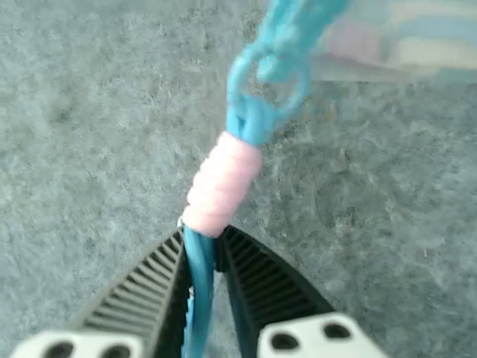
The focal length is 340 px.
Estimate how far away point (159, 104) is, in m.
0.20
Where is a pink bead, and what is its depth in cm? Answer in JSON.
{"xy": [226, 175], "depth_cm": 10.7}
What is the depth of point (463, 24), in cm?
17.2
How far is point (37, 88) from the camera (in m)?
0.22
